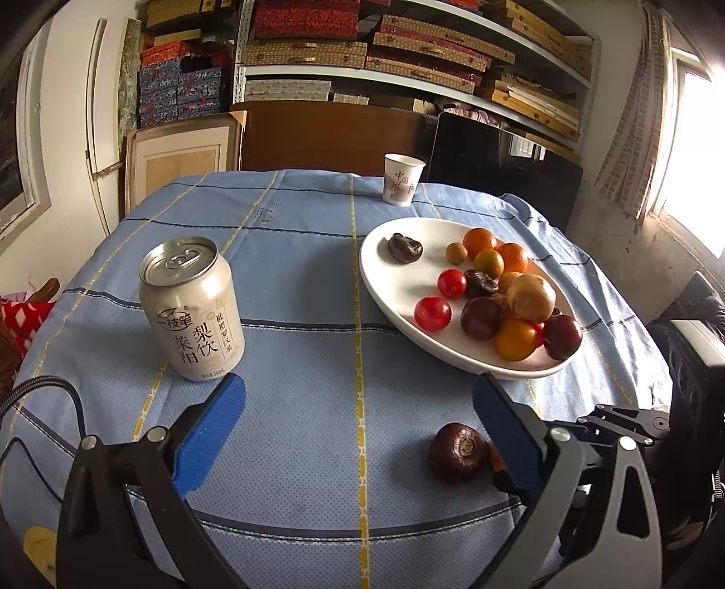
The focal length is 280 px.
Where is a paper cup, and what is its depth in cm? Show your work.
Position in the image: (403, 179)
Edges: (383, 175), (417, 186)
Apparent size = sqrt((417 - 383)**2 + (186 - 175)**2) = 36 px
Physical size ~ 6.1 cm
Distance = focal length * physical size / apparent size = 280 * 6.1 / 36 = 47.4 cm
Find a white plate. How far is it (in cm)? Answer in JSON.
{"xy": [399, 281], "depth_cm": 29.1}
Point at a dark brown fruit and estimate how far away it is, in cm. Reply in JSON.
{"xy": [459, 452], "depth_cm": 14.6}
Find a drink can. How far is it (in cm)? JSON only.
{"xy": [193, 308], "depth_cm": 13.6}
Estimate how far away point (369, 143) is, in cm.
112.7
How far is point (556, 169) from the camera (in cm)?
111.1
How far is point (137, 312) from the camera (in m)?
0.211
